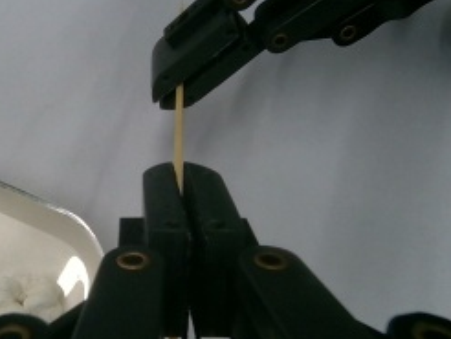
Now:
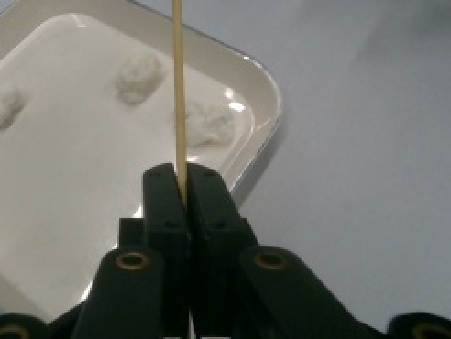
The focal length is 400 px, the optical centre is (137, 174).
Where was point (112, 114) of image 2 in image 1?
out of view
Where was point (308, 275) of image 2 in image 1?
on the gripper
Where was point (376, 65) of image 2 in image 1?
[227, 172]
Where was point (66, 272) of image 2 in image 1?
out of view
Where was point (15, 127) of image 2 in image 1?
out of view
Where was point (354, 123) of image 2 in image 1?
hidden
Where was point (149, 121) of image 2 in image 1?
out of view
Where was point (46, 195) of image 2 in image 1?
out of view
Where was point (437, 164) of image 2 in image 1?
hidden
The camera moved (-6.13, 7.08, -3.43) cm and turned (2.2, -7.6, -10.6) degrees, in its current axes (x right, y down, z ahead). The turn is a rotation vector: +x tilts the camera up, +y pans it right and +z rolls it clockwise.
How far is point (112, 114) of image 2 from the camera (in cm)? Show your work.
Same point in image 1: out of view, so can't triangulate
Depth by eye ≈ 19.5 cm
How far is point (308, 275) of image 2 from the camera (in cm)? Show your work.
Same point in image 1: it moves with the camera, so can't triangulate
Depth by eye ≈ 6.6 cm
